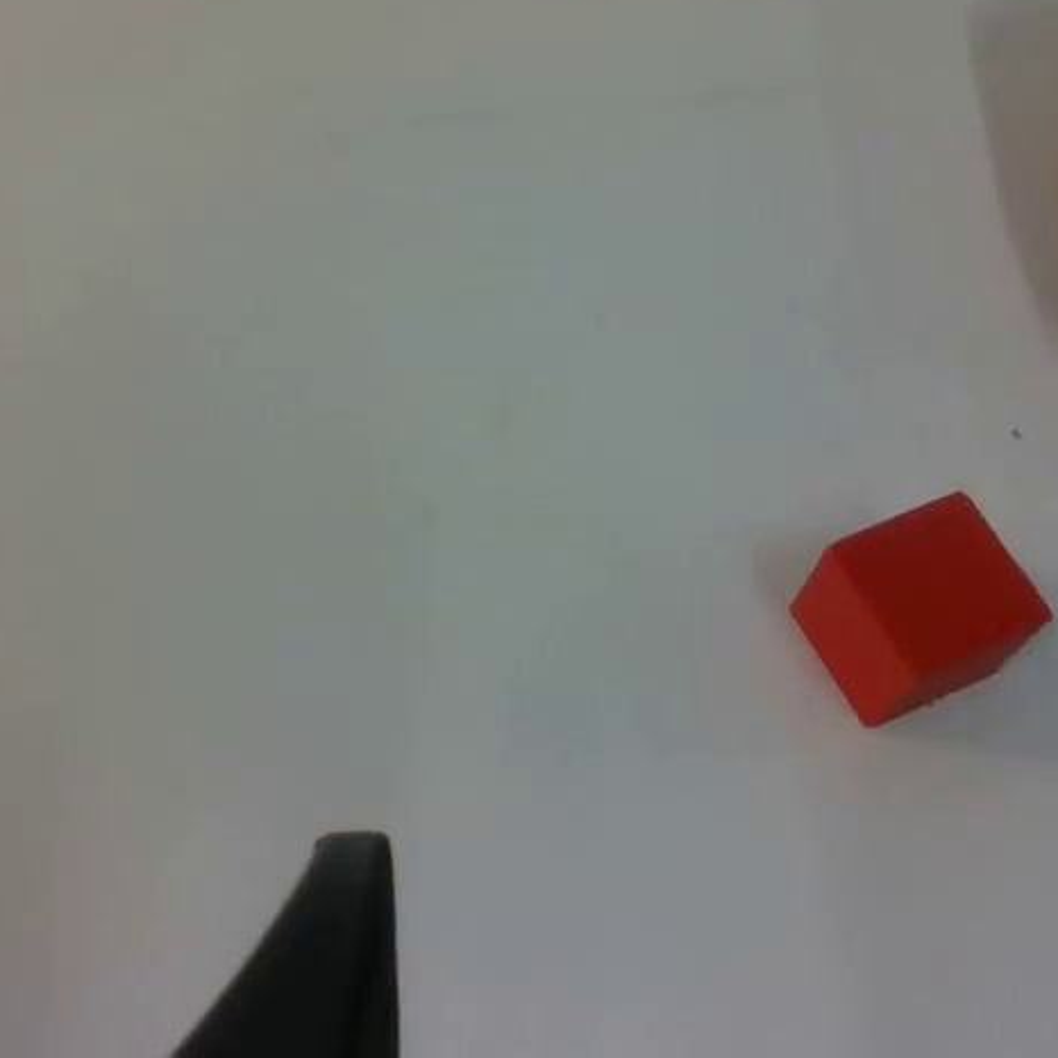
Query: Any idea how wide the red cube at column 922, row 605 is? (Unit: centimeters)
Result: 6.6 cm.
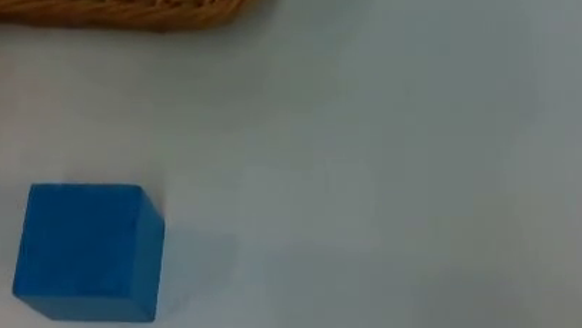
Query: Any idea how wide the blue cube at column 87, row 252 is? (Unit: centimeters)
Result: 6.5 cm.
